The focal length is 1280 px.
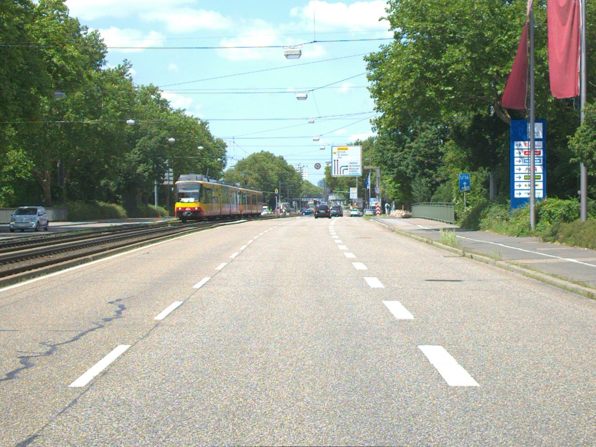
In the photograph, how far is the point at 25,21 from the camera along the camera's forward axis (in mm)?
69399

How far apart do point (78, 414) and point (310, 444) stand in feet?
6.48

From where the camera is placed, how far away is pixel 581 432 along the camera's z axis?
8387 millimetres

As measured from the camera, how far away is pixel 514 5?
54943 mm

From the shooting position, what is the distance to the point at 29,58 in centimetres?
6883

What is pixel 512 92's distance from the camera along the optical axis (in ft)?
178

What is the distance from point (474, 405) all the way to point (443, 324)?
20.0ft

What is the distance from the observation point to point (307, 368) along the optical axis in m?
11.6

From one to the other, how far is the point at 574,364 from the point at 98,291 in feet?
35.4

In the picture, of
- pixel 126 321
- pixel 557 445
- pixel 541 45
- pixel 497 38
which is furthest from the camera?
pixel 497 38

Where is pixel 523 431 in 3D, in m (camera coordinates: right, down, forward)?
(1.48, 1.35, 8.36)

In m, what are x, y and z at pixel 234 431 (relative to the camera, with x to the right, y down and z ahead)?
(-0.41, 1.35, 8.36)

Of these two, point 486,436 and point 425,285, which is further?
point 425,285

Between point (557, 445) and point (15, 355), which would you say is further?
point (15, 355)

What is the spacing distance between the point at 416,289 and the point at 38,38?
54010mm

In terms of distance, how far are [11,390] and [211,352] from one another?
2.89 meters

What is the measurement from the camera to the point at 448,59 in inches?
2173

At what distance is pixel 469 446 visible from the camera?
7.83 m

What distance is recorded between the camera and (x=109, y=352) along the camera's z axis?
1244 centimetres

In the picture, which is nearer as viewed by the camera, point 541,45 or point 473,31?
point 541,45

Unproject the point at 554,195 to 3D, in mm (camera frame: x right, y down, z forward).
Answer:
(11027, -1223, 54730)

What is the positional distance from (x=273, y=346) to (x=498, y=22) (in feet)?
143

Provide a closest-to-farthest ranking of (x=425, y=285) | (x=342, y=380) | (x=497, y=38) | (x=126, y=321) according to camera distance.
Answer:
1. (x=342, y=380)
2. (x=126, y=321)
3. (x=425, y=285)
4. (x=497, y=38)
